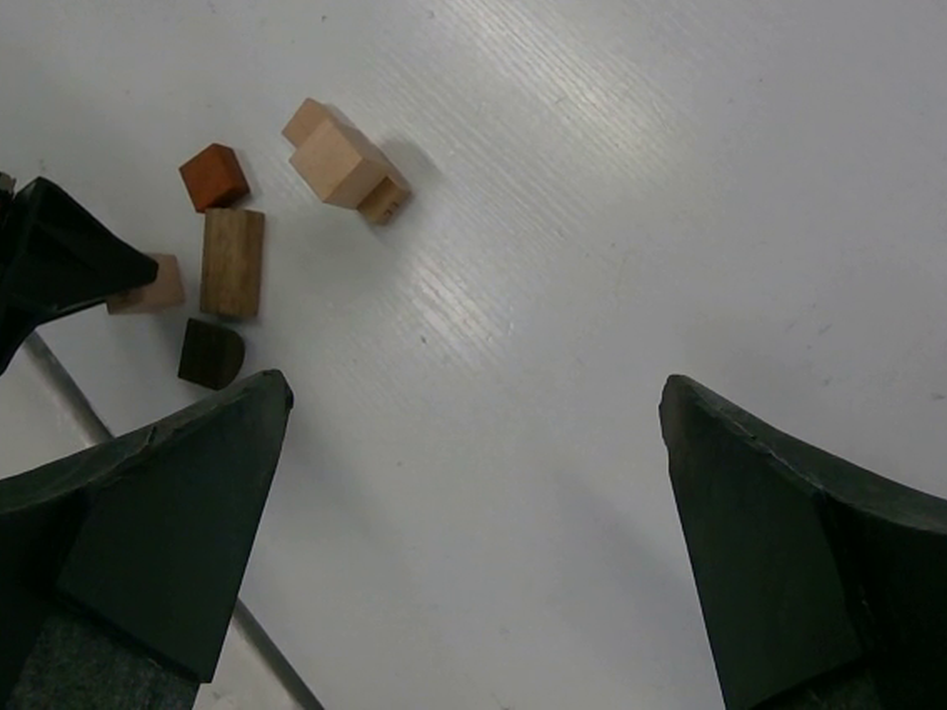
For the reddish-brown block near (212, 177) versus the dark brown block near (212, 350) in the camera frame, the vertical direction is up.
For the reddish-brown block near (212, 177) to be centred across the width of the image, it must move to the right.
